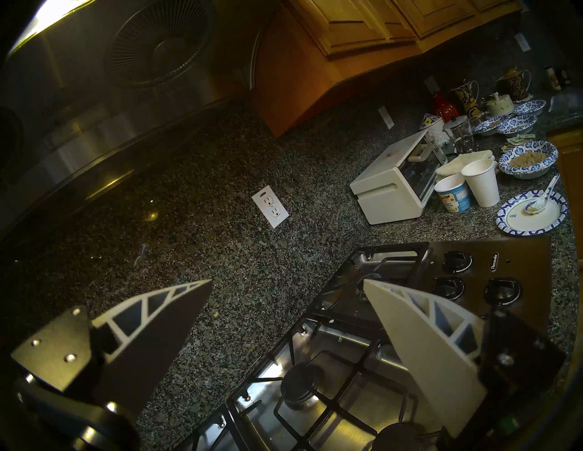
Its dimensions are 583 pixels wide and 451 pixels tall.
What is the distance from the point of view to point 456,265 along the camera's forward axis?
1.355 ft

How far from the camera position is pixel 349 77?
478 mm

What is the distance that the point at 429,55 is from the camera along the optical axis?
2.907 feet

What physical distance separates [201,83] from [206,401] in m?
0.782

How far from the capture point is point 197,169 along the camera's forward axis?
555mm

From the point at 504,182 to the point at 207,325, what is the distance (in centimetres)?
89.1

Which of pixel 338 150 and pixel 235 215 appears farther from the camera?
pixel 338 150

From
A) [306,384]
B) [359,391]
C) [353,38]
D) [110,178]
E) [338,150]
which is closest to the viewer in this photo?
[359,391]

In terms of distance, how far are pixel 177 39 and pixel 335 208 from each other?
63.6cm

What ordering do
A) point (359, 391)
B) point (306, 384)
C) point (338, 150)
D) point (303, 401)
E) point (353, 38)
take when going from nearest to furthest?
point (359, 391), point (303, 401), point (306, 384), point (353, 38), point (338, 150)

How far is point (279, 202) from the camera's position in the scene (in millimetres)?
665

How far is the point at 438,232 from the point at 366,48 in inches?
21.25

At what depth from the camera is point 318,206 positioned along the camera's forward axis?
0.738 m

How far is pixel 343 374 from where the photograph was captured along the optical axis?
375 mm

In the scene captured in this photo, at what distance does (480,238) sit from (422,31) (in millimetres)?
903

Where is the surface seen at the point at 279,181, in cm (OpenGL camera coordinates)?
(-2.6, 12.7, -67.6)

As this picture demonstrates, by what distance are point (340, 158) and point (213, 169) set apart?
1.563ft

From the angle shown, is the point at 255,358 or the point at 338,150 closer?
the point at 255,358

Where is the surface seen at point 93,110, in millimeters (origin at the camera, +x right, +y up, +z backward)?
(-351, 205, -329)

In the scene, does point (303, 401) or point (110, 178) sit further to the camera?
point (110, 178)

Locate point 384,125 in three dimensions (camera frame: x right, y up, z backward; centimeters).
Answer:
(45.8, 47.0, -100.9)

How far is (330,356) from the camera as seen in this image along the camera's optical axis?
43.2 centimetres

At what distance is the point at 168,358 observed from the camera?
7.5 centimetres
